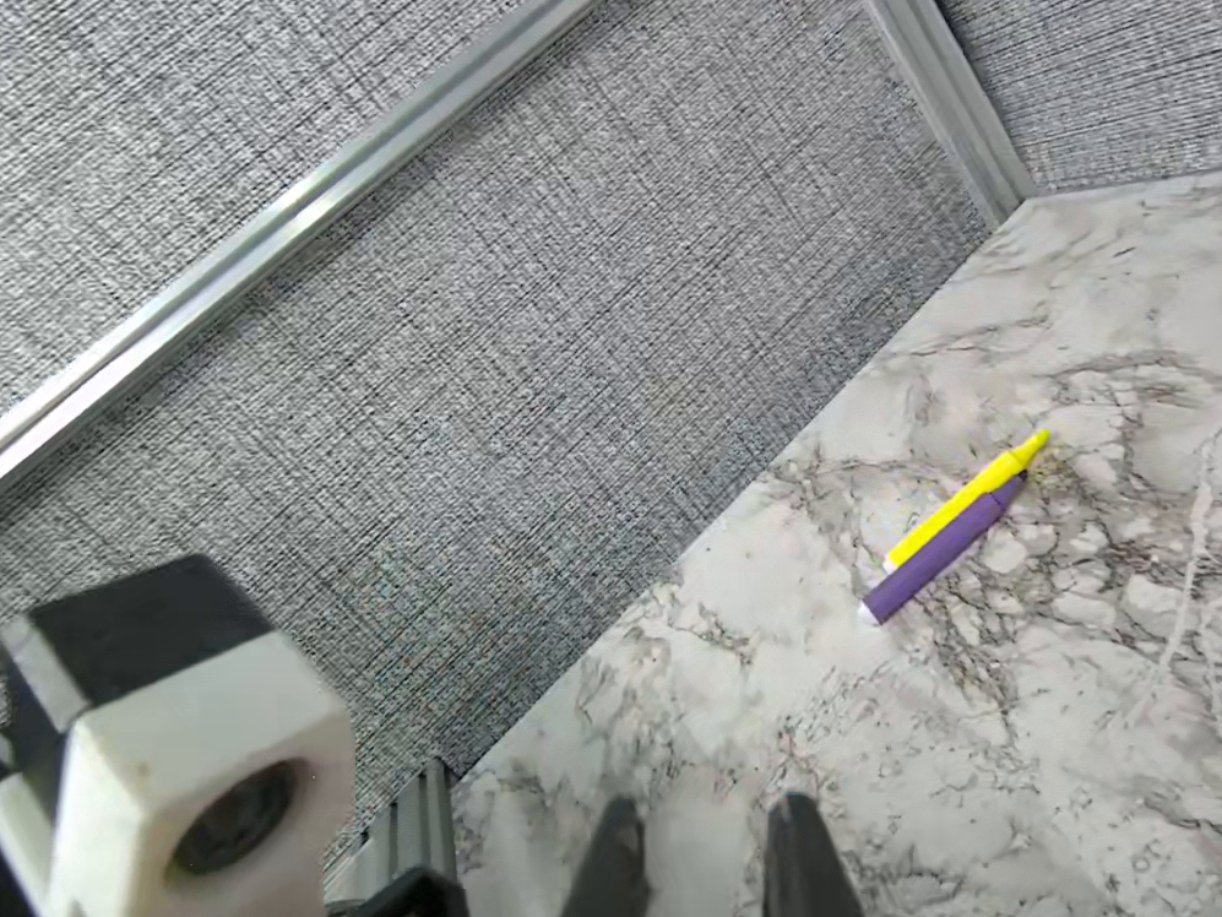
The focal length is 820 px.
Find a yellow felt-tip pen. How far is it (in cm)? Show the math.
Pixel: (1013, 461)
Edge pixels: (886, 558), (1049, 434)
Size in pixels = √((1049 − 886)² + (558 − 434)²) = 205 px
True size ≈ 11.8 cm
Distance from the camera = focal length × true size ÷ size in pixels = 820 × 11.8 ÷ 205 = 47.2 cm
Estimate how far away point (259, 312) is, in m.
0.625
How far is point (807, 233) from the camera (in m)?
0.783
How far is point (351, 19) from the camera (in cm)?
63.4
